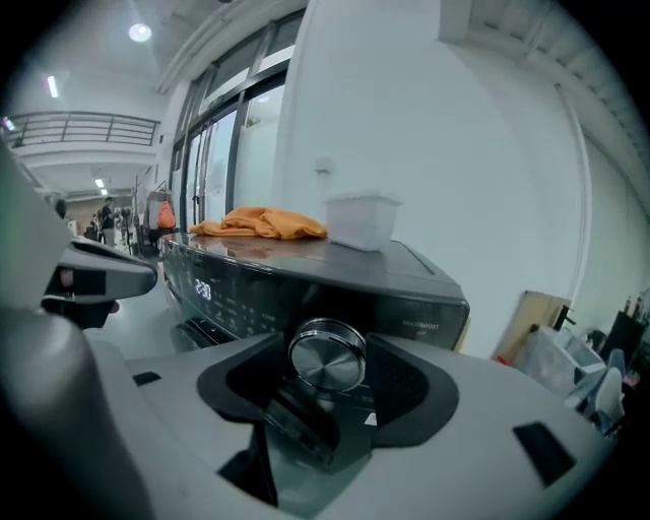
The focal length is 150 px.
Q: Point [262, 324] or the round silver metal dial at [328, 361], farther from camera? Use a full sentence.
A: When point [262, 324] and the round silver metal dial at [328, 361] are compared by camera distance, the farther is point [262, 324].
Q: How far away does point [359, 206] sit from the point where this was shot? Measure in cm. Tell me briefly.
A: Point [359, 206] is at a depth of 23.7 cm.
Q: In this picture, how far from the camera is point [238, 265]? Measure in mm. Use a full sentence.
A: Seen from the camera, point [238, 265] lies at a depth of 141 mm.
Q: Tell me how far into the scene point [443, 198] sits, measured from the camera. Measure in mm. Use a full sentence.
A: In this image, the depth of point [443, 198] is roughly 637 mm.
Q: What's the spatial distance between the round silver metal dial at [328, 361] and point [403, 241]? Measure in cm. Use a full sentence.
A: A string stretched from the round silver metal dial at [328, 361] to point [403, 241] would measure 80.2 cm.
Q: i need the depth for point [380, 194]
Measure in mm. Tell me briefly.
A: From the lens, point [380, 194] is about 207 mm away.
